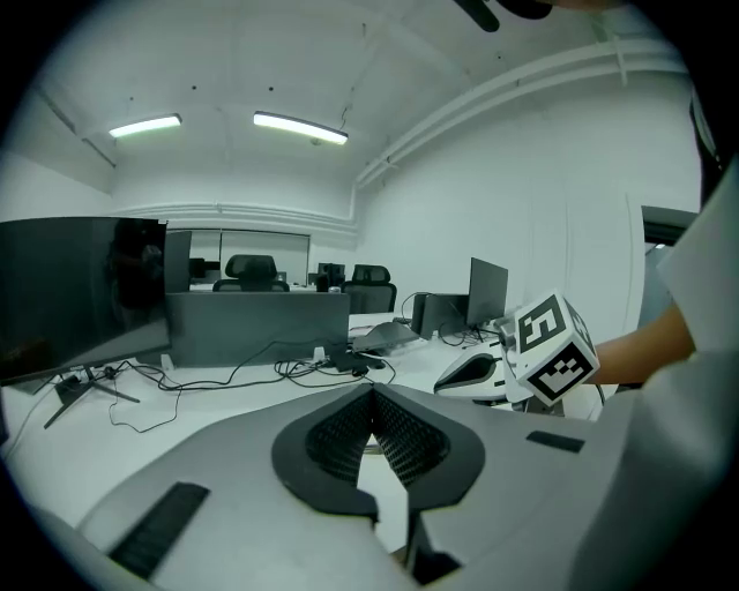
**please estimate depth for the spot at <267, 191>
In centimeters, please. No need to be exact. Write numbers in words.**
two hundred sixty-one centimetres

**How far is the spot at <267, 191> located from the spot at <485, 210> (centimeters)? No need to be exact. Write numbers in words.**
three hundred thirty-eight centimetres

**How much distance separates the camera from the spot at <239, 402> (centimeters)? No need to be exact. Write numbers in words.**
thirty-five centimetres

